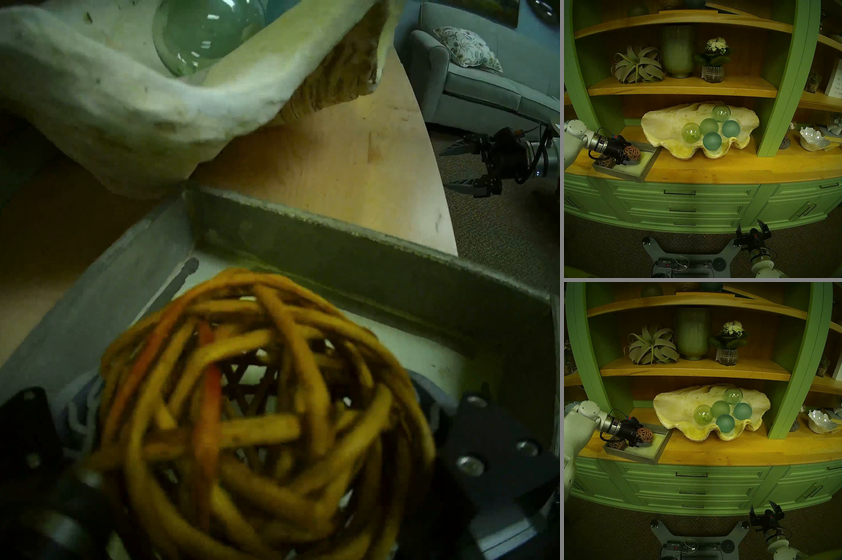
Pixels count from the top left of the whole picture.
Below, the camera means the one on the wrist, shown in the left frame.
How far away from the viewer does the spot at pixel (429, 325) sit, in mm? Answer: 149 millimetres
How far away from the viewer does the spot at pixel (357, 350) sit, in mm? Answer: 84 millimetres
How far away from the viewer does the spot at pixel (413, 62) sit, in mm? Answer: 1901 millimetres
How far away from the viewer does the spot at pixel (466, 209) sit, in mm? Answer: 1416 millimetres
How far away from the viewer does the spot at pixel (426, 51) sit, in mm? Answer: 1602 millimetres
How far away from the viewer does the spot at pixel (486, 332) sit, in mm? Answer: 133 millimetres
